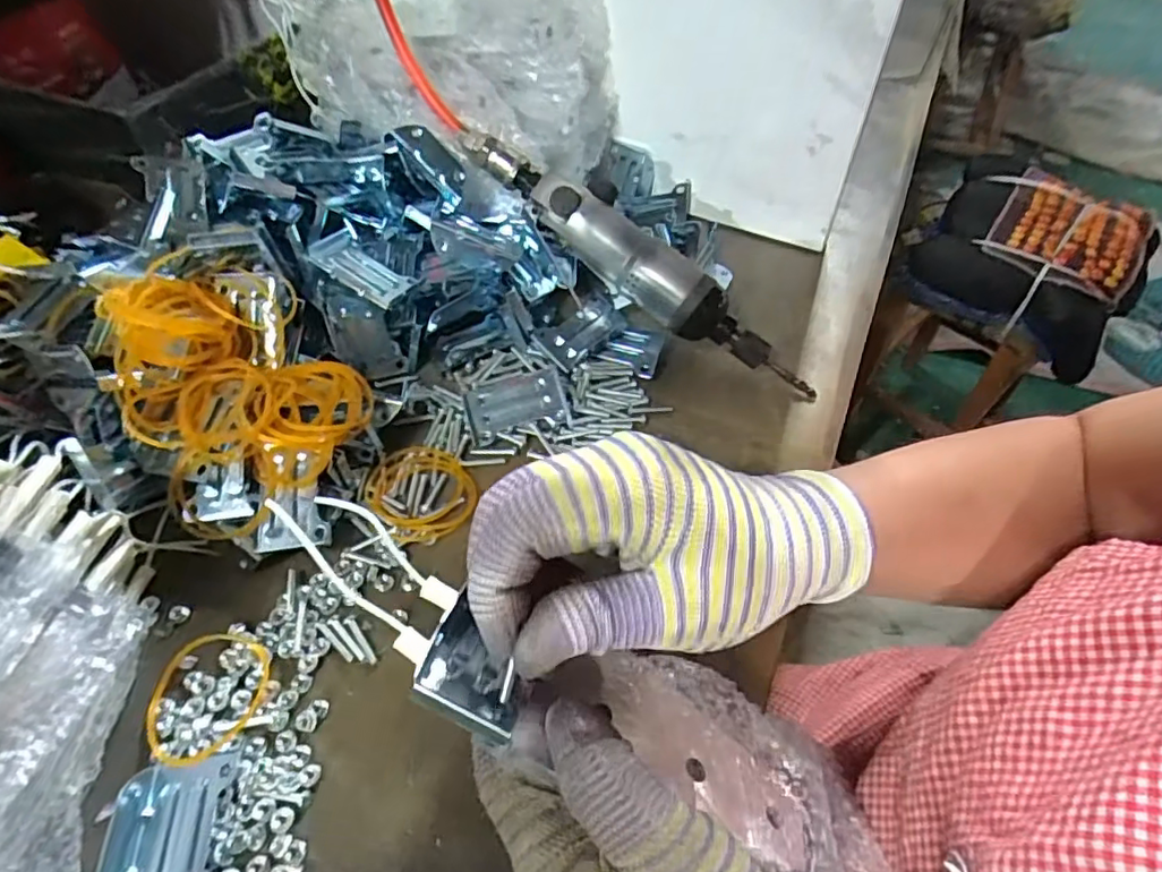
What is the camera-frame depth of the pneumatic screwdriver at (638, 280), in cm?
41.9
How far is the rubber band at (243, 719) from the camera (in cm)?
29.4
